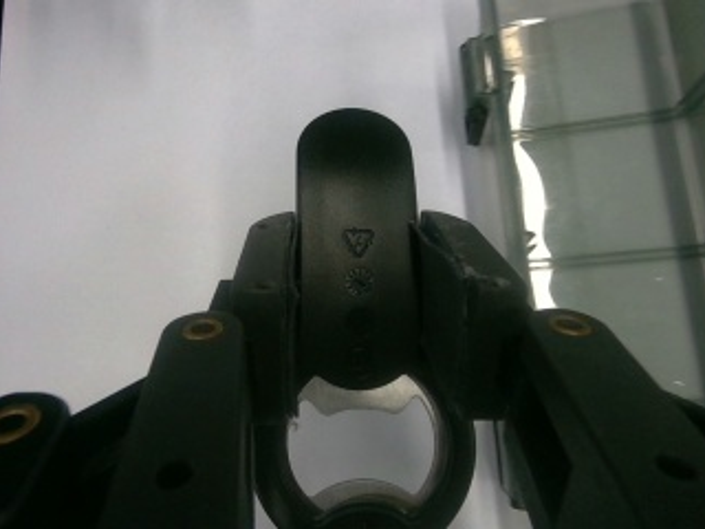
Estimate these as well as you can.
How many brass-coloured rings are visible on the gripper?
Three
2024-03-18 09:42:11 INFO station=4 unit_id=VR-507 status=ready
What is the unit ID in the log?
The unit ID is VR-507.
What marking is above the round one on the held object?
A small triangle symbol
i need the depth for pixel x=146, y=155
roughly 20.9 centimetres
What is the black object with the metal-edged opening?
A bottle opener
